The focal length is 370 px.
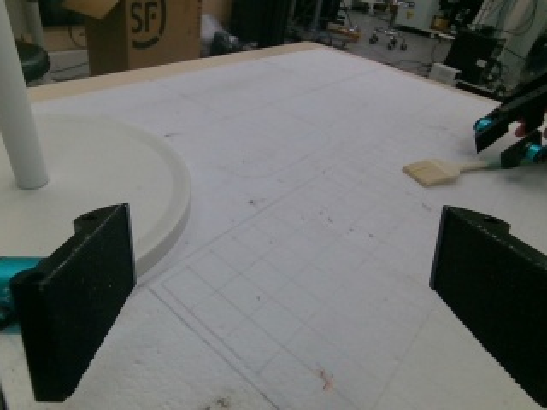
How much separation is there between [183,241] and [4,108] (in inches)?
4.99

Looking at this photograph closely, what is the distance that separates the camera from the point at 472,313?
8.9cm

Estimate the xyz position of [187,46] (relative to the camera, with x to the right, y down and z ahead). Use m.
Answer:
(-0.465, -0.849, 1.958)

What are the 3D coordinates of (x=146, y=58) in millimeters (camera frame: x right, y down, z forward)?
(-611, -701, 1733)

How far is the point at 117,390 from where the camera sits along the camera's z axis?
0.152m

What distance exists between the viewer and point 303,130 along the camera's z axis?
400mm

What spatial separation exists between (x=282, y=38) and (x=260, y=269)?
1.509 meters

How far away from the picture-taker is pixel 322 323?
20.1 cm

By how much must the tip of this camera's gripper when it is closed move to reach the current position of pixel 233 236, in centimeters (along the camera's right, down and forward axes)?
(-2.8, 1.3, 13.0)

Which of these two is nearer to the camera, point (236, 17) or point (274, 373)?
point (274, 373)

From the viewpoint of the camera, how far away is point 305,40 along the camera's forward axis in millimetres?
3519

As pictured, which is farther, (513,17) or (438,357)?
(513,17)

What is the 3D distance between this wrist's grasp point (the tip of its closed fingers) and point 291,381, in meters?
0.093

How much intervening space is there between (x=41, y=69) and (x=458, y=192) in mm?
1134

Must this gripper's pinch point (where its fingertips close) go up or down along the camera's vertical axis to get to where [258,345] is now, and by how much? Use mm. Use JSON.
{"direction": "down", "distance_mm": 62}

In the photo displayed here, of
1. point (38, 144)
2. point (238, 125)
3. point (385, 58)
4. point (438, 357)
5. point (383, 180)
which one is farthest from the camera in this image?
point (385, 58)

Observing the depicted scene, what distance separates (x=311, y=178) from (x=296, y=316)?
148mm

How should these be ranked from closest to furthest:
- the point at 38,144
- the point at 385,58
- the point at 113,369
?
the point at 113,369 < the point at 38,144 < the point at 385,58

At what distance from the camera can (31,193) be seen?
0.224m

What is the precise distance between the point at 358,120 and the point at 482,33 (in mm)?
3288

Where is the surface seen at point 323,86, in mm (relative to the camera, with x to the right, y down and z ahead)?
(71, -169, 534)

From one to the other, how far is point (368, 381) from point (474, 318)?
4.24 inches

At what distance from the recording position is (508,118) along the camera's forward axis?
0.405m

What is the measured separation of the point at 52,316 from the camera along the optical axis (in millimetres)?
60

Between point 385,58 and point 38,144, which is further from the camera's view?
point 385,58

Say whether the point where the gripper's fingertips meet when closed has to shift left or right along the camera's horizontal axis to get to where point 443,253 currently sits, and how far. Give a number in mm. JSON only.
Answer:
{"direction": "right", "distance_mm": 43}

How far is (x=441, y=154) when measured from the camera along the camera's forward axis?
41.1 centimetres
